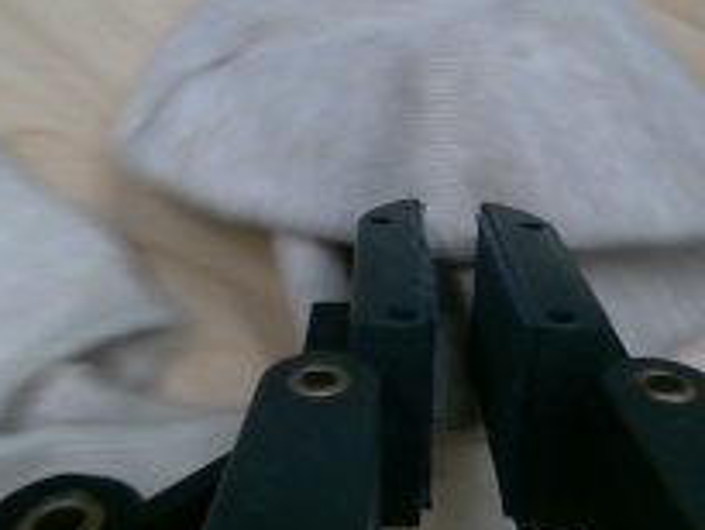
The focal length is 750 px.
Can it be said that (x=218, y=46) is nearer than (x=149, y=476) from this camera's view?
No

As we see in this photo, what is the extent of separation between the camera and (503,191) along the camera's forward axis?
0.103 m

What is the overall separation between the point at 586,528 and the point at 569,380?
1.5cm

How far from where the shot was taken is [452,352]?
3.83 inches

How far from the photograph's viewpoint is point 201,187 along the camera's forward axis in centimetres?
10.5

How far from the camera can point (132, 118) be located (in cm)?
12.1

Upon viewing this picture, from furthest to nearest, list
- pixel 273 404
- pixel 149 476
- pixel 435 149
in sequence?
pixel 435 149, pixel 149 476, pixel 273 404

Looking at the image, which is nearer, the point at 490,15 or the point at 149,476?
the point at 149,476

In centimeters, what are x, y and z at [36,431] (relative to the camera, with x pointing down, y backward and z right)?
(2.2, -10.0, -4.1)

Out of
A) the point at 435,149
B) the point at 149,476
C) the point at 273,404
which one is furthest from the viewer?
the point at 435,149

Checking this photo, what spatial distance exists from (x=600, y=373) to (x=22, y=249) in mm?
84

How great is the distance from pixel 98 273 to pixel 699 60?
11.5cm

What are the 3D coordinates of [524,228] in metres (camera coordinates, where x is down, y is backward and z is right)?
(-0.004, -0.091, 0.021)

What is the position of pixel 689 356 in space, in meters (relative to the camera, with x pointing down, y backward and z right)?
(0.013, -0.102, 0.047)

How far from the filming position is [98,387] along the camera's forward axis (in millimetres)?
104

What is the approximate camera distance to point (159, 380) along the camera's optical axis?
0.109 meters

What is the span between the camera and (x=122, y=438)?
0.089 metres

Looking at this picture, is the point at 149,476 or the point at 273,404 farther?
the point at 149,476

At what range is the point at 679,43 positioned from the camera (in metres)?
0.141

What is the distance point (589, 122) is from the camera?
0.112 m

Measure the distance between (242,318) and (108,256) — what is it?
0.022 metres

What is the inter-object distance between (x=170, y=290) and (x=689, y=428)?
0.078m
